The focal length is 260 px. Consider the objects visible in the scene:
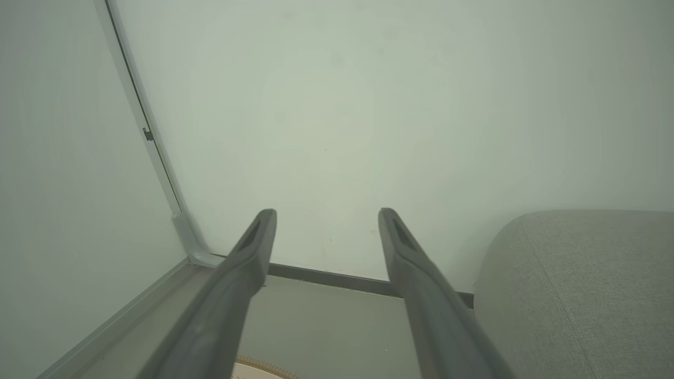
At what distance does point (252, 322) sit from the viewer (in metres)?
0.691

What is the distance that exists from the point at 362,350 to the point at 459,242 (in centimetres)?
33.4

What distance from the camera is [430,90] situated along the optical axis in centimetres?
46.3

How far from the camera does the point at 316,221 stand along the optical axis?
693mm

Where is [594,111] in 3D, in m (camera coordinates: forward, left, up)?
(0.392, -0.412, 0.157)

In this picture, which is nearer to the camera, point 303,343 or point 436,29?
point 436,29

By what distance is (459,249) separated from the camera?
58.9 cm

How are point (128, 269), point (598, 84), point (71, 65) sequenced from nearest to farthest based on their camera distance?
point (598, 84), point (71, 65), point (128, 269)

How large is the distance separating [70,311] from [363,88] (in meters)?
0.837

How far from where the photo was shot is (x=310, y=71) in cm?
51.7

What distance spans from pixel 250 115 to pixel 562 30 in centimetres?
59.9

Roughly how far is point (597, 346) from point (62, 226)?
3.040ft

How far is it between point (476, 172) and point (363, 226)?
0.281 metres

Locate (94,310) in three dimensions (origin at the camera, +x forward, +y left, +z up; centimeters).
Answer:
(61.7, 61.5, -25.7)

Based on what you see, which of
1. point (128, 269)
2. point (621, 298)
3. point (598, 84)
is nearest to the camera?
point (621, 298)

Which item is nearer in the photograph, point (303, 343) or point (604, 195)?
point (604, 195)

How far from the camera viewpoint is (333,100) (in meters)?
0.529

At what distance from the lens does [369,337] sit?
61.5 centimetres

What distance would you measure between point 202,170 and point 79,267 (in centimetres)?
37.4

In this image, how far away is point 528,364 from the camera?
0.888 feet

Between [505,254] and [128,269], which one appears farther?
[128,269]

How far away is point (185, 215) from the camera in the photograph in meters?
0.837

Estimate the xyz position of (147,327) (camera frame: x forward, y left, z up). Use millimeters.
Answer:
(709, 542, -338)
